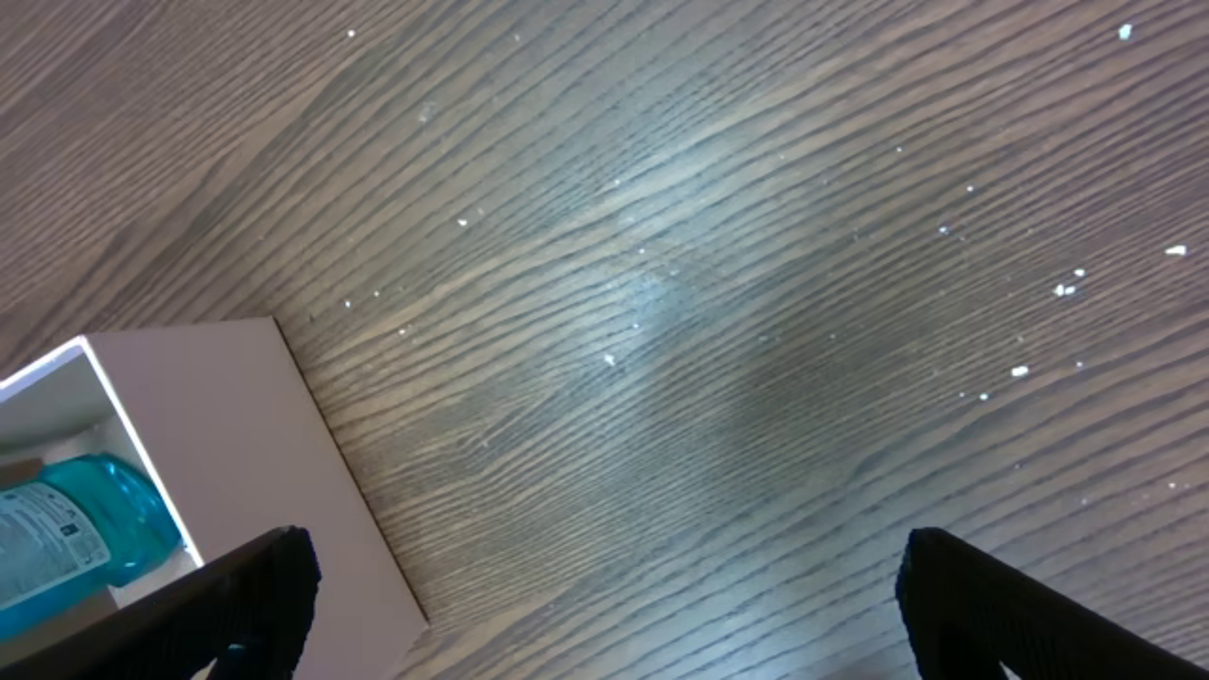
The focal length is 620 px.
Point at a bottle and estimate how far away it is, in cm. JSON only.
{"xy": [89, 535], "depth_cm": 31.0}
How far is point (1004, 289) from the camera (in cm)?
26.1
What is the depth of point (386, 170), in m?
0.31
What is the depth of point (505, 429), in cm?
31.0
